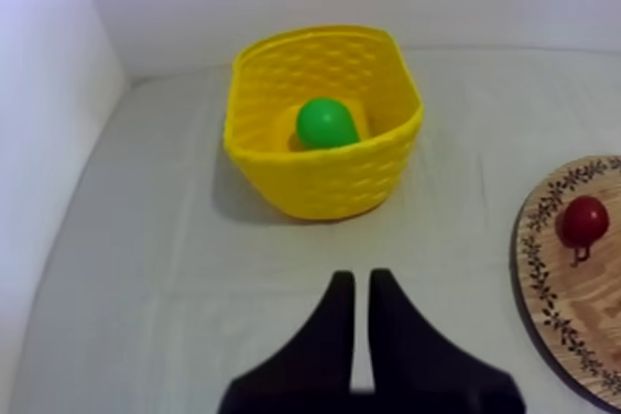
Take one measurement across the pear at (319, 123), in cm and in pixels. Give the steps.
Actual span ≈ 6.5 cm
Endpoints: (296, 126), (352, 120)
Span in pixels = sqrt((352 - 296)^2 + (126 - 120)^2) = 56 px
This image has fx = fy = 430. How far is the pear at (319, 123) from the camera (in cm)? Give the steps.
Distance = focal length * actual span / span in pixels = 430 * 6.5 / 56 = 49.9 cm
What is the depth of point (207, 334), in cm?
40.4
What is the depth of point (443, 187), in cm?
49.7
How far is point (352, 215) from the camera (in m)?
0.468
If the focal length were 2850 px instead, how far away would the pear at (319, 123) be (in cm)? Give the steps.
Distance = focal length * actual span / span in pixels = 2850 * 6.5 / 56 = 330.8 cm
